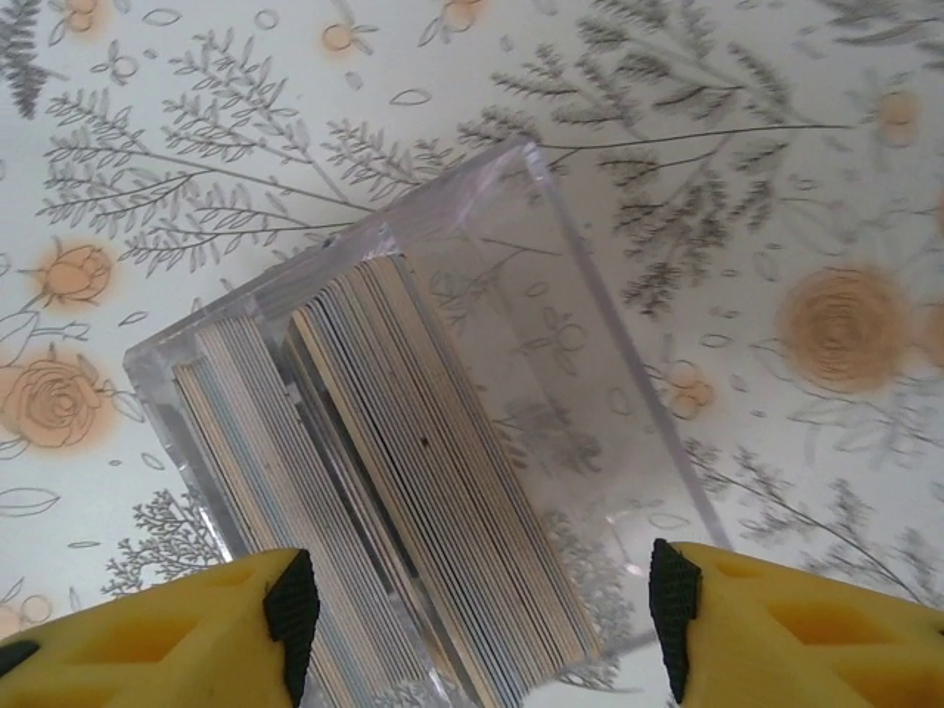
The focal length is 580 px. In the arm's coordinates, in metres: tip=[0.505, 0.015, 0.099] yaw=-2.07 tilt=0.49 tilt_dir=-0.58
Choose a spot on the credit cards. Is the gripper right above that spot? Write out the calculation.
Credit cards: at (428, 502)
Where the gripper would land: (480, 552)
Error right in the image: about -0.009 m
Error up in the image: about 0.009 m
Image right, in the arm's axes = (cos(yaw), sin(yaw)) = (cos(-2.07), sin(-2.07)) = (-0.479, -0.878)
Image up, in the arm's axes = (-sin(yaw), cos(yaw)) = (0.878, -0.479)
Move = error right * image right + error up * image up = -0.009 * (-0.479, -0.878) + 0.009 * (0.878, -0.479) = (0.012, 0.004) m
Target = tip + move = (0.505, 0.015) + (0.012, 0.004) = (0.517, 0.019) m
Distance to move = sqrt(0.012^2 + 0.004^2) = 0.013 m
Lined up (within 0.02 m)? 0.013 < 0.02, so yes
